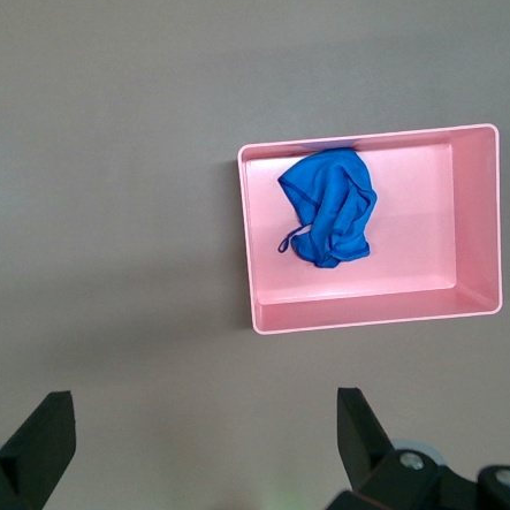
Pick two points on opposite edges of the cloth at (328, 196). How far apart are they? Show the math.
Actual span: about 16.5 cm
Opposite edges: (328, 150), (328, 268)
Span in pixels = 268 - 150 = 118 px
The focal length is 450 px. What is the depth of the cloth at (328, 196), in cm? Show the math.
Distance from the camera = focal length * actual span / span in pixels = 450 * 16.5 / 118 = 62.9 cm
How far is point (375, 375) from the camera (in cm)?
68.1
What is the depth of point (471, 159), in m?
0.595
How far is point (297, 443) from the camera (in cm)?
69.5
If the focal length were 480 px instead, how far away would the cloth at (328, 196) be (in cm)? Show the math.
Distance from the camera = focal length * actual span / span in pixels = 480 * 16.5 / 118 = 67.1 cm
